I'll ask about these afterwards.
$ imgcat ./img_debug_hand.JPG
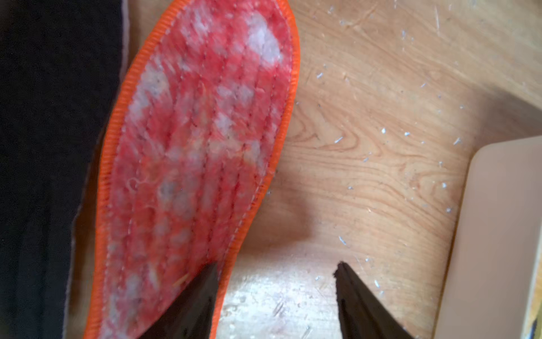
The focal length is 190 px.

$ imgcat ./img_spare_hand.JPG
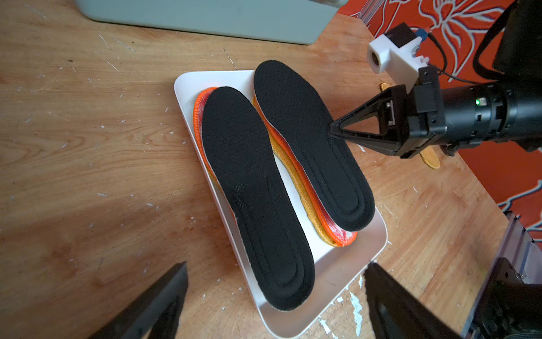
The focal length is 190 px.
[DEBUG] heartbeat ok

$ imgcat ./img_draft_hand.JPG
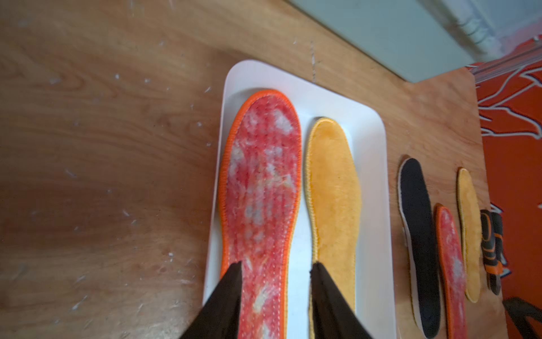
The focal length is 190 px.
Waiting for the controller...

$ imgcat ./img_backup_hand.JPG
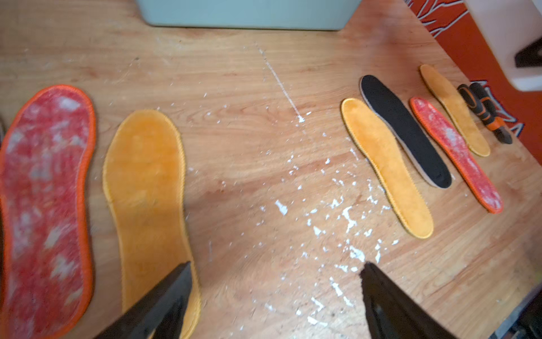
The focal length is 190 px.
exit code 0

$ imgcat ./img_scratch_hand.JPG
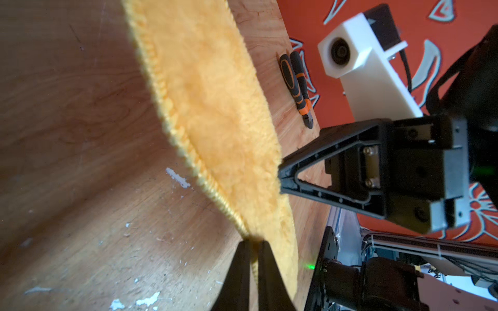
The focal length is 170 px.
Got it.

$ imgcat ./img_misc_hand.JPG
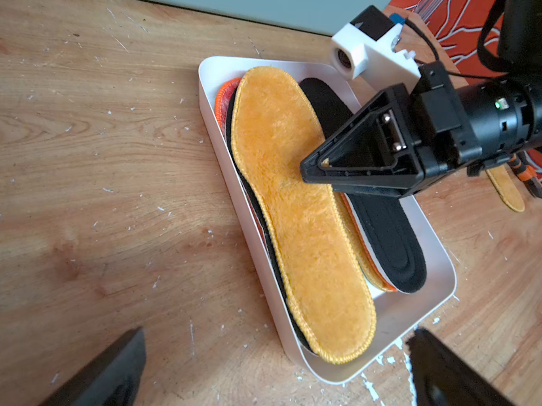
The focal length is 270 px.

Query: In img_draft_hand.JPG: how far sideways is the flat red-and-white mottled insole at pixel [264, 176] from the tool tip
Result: 0.3 inches left
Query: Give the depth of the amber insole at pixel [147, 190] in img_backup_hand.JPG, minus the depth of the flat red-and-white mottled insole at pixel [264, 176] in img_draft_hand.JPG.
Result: 1.9 inches
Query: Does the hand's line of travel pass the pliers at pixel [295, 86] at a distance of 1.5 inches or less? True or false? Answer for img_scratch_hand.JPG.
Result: False
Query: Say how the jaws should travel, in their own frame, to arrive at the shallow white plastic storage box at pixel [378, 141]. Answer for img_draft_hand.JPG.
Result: 4.8 inches right, 0.4 inches up and 5.8 inches forward
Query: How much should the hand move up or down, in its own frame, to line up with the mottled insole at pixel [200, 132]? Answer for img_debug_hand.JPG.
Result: 2.3 inches up
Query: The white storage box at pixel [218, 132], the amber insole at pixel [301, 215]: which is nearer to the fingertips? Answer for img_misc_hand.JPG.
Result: The amber insole
